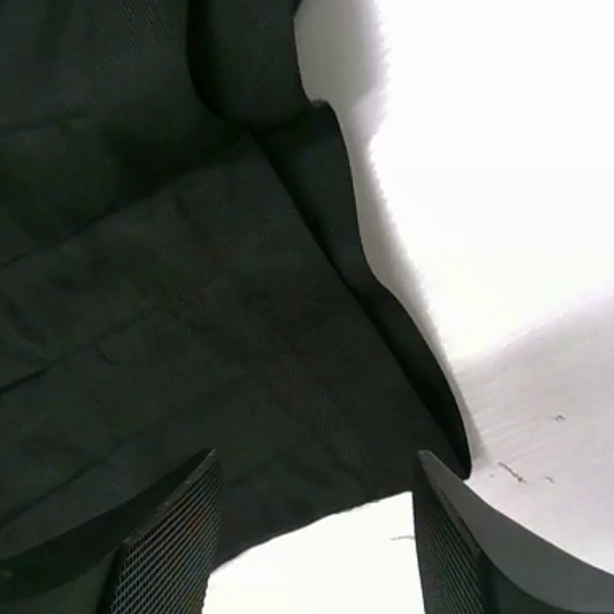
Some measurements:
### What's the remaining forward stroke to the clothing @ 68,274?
The clothing @ 68,274: 13.3 centimeters.

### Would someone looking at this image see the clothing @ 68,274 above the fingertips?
Yes.

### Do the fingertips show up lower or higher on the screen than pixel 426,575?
The fingertips are higher in the picture.

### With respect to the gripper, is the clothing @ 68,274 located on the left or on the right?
Easy: left.

